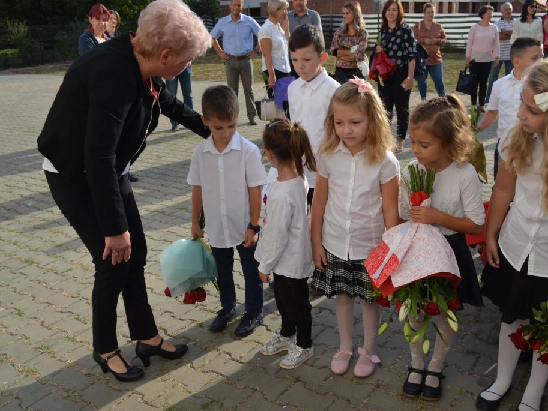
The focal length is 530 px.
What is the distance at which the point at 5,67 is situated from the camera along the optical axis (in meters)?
23.7

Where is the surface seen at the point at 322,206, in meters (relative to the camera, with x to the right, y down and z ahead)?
(0.27, 0.01, 2.90)

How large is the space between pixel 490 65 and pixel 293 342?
8.16 m

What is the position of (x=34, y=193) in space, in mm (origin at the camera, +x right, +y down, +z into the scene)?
(-3005, -151, 6686)

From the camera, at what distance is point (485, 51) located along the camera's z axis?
939cm

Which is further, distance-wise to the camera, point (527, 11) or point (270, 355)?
point (527, 11)

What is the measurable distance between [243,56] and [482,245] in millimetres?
6889

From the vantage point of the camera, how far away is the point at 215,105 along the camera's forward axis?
305cm

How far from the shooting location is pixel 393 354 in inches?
124

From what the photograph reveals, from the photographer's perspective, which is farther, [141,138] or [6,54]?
[6,54]

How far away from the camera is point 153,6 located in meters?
2.44

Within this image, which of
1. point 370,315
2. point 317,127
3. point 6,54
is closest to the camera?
point 370,315

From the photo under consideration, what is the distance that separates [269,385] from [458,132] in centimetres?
168

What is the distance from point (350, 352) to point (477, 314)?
1022mm

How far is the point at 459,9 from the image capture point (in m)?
41.3

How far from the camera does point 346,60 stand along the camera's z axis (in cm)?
709

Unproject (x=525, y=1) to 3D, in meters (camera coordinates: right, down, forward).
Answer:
(4.38, -3.55, 9.22)

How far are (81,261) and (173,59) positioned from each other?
2.77 m

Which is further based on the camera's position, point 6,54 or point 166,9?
point 6,54

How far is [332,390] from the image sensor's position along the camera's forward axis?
9.42 ft

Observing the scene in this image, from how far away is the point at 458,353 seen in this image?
3.11 metres

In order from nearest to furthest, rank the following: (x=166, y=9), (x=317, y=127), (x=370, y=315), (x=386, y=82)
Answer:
(x=166, y=9)
(x=370, y=315)
(x=317, y=127)
(x=386, y=82)

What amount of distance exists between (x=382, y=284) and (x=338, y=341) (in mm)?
996
